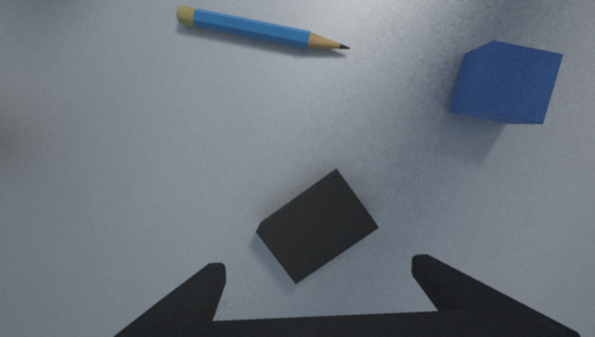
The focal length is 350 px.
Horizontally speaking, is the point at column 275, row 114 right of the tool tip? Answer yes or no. No.
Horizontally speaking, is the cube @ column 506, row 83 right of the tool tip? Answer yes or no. Yes.
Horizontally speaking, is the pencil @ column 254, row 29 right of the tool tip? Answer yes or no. No.
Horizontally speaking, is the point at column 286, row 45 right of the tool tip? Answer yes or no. No.
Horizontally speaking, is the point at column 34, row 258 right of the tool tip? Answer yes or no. No.
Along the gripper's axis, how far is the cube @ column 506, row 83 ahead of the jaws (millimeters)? Approx. 50 millimeters.
